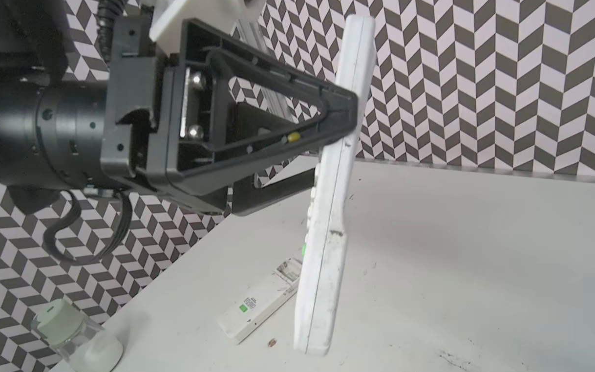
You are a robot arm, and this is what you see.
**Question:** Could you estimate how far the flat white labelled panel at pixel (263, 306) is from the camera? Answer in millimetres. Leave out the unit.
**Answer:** 407

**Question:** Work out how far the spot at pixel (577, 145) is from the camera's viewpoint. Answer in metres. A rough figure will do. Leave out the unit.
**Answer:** 0.42

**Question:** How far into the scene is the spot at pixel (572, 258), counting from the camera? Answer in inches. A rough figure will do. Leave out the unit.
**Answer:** 13

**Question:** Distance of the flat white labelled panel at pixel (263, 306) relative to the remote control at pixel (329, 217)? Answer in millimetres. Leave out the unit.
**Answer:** 294

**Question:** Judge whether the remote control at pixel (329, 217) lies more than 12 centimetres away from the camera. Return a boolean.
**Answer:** True

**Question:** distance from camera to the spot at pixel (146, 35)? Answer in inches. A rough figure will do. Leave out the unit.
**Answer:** 6

